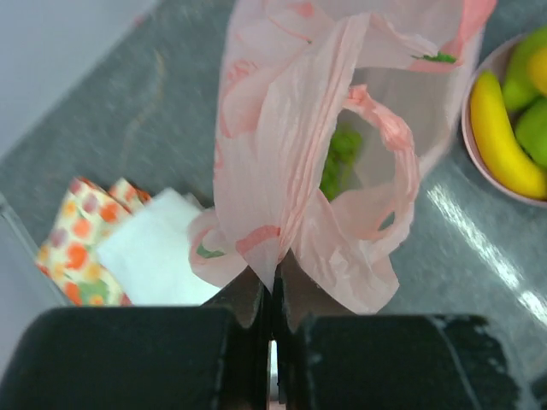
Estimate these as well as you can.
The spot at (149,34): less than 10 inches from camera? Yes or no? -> no
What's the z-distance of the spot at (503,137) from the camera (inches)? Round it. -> around 14 inches
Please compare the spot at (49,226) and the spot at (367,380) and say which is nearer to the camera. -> the spot at (367,380)
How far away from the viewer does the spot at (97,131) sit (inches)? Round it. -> around 20 inches
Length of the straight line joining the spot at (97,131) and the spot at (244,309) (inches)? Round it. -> around 21 inches
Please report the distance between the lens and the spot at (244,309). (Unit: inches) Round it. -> around 3 inches
